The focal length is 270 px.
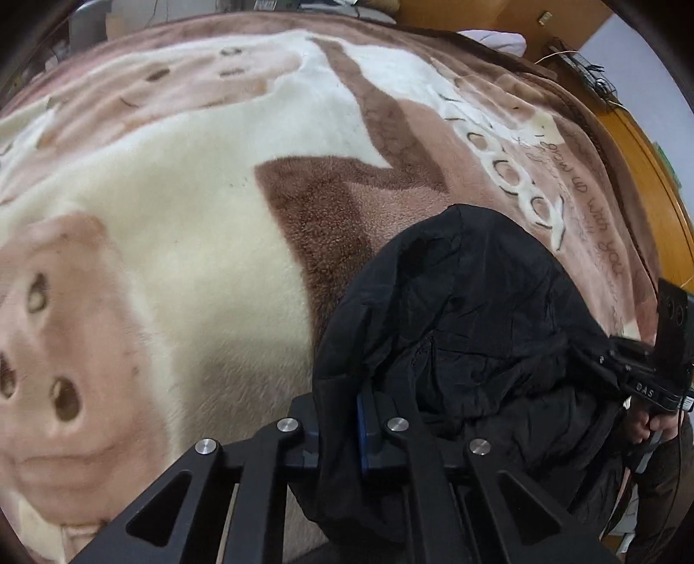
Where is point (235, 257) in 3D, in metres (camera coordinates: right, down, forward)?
(-0.072, -0.031, 0.167)

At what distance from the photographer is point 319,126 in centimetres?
22.6

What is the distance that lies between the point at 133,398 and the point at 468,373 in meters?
0.210

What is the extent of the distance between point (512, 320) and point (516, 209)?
0.711ft

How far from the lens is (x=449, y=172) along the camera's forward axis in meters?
0.264

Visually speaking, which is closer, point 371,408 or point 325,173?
point 371,408

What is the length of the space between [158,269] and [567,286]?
0.292 m

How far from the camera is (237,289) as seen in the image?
0.534ft

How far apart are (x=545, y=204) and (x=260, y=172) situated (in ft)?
1.355

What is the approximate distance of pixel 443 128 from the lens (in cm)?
29.6

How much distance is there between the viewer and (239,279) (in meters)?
0.165

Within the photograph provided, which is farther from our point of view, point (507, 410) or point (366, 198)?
point (366, 198)

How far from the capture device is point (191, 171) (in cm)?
17.1

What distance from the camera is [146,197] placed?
15.4 cm

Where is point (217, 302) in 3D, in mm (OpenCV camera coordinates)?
(-79, -1, 156)

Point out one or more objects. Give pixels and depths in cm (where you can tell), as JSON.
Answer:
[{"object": "black puffer jacket", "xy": [469, 313], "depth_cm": 15.7}, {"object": "wooden headboard", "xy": [651, 174]}]

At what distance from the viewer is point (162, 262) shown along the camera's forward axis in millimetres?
149

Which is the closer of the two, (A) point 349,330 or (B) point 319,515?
(B) point 319,515
